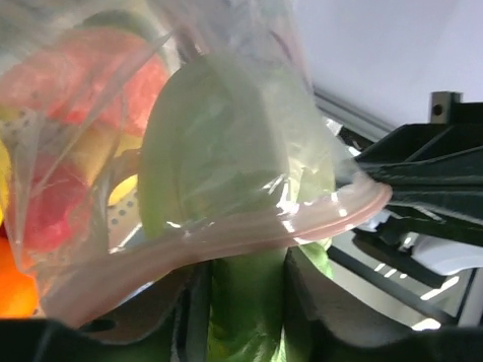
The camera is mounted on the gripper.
Is 3 inches more than the distance from the fingertips to the pinkish zipper at pixel (223,243)? Yes
